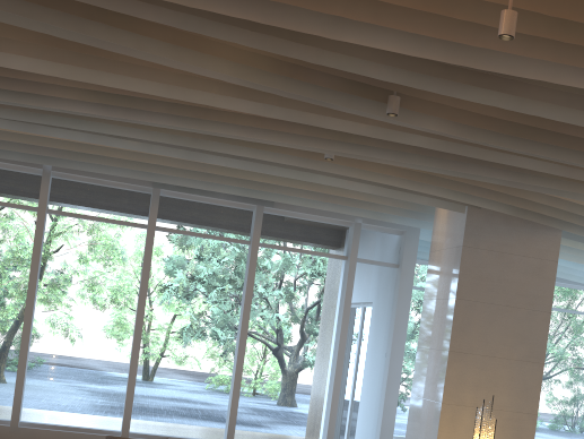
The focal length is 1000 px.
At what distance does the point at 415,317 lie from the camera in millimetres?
18337

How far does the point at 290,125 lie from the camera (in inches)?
360

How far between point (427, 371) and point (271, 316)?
2.66 meters

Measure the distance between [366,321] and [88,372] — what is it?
12.6ft

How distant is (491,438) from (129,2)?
6394 mm

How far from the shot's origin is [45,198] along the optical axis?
1337cm

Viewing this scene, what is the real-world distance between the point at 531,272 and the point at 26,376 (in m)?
6.64

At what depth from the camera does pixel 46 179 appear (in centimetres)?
1340

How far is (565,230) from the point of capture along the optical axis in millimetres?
11944

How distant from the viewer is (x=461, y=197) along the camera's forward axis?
11.0 m

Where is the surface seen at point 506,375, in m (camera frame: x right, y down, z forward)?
(2.56, 1.84, 11.72)

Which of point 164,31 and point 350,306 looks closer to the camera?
point 164,31

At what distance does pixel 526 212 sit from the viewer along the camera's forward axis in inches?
453

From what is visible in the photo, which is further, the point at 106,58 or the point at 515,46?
the point at 106,58

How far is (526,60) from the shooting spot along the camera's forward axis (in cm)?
605

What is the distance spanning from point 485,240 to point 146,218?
4661 millimetres

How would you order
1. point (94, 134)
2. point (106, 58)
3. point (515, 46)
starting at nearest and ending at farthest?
point (515, 46) → point (106, 58) → point (94, 134)

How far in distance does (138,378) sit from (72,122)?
4587mm

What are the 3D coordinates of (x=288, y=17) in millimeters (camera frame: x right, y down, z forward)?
(-7, -1119, 5887)

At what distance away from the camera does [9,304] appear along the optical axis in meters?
13.4

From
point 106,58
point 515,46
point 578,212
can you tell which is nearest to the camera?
point 515,46

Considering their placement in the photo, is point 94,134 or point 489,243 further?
point 489,243

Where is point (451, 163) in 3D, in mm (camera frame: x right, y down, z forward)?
(1465, -514, 9269)
